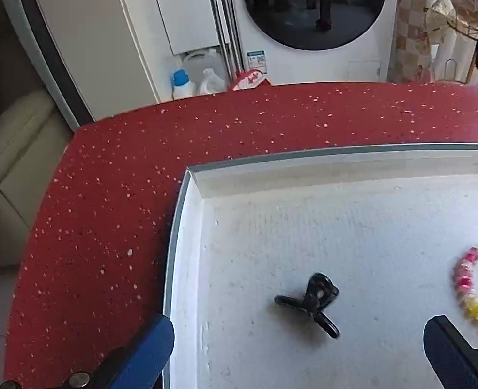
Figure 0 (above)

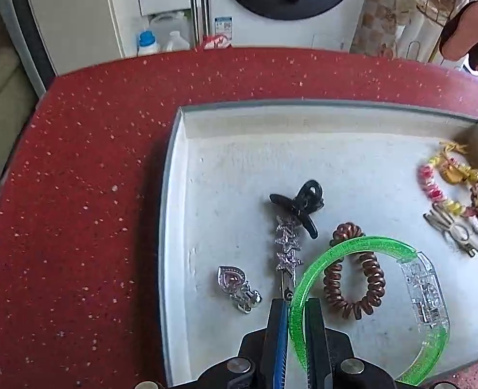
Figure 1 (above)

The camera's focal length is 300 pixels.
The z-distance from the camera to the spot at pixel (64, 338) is 169 millimeters.
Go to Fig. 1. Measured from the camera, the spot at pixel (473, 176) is 203 millimeters away.
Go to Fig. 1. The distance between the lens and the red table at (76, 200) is 228 millimeters.
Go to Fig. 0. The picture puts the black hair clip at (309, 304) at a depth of 151 millimeters.
